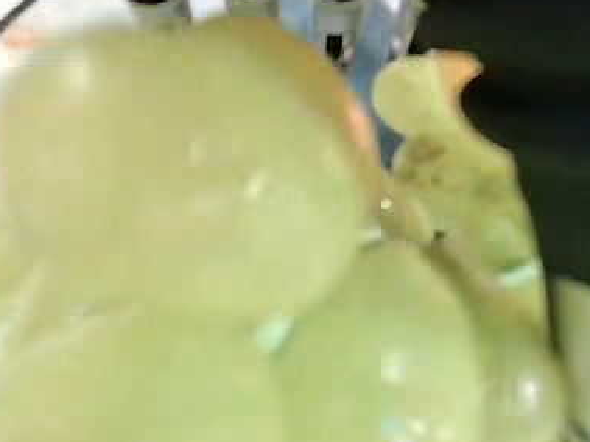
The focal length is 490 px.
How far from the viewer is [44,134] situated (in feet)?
0.18

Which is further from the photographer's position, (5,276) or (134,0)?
(134,0)

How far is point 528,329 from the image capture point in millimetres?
62

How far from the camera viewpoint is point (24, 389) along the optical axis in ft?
0.17

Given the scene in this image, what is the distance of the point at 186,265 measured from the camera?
5.4 cm

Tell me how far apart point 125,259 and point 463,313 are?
0.137 ft

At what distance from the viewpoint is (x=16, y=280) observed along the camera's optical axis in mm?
67

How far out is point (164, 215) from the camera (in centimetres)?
5.4

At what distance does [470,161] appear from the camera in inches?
5.50

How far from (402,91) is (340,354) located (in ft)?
0.34

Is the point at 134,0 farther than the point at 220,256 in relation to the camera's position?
Yes

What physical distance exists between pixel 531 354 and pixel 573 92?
3.2 centimetres

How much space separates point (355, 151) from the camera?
0.214 ft

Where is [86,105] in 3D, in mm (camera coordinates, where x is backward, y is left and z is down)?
(-56, 24, -13)

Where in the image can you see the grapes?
(206, 332)

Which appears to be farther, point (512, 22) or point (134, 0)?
point (134, 0)

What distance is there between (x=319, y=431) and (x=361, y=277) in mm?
19

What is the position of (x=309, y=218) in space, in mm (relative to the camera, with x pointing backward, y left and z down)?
(-57, -2, 0)
